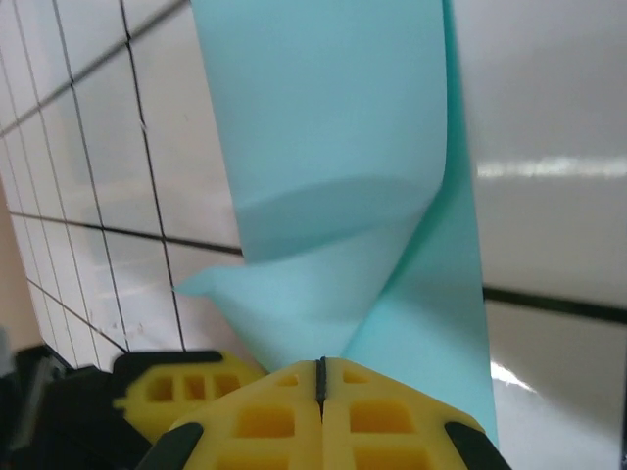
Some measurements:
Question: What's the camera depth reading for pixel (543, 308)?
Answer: Approx. 8.3cm

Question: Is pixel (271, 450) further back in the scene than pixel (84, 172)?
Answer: No

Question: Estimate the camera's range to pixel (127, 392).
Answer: Approx. 13.3cm

